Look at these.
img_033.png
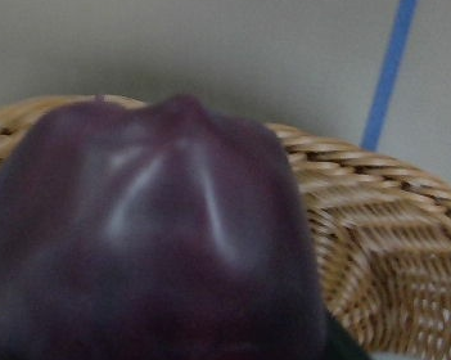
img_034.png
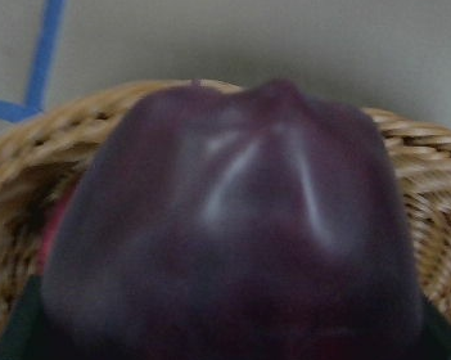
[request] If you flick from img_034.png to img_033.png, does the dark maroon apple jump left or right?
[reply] left
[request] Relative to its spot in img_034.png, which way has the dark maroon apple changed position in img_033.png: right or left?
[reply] left
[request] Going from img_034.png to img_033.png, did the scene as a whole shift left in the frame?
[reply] yes
